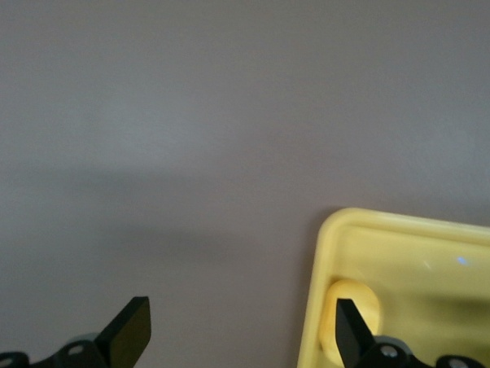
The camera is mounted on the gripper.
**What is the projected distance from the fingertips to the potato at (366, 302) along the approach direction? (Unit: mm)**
146

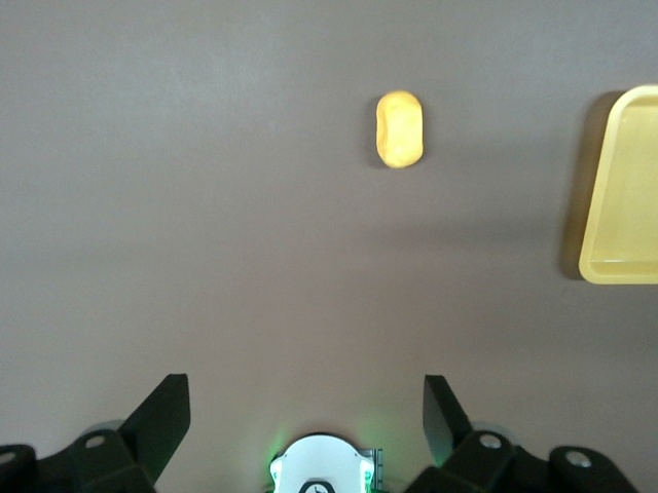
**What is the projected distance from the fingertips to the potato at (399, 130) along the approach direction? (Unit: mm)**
317

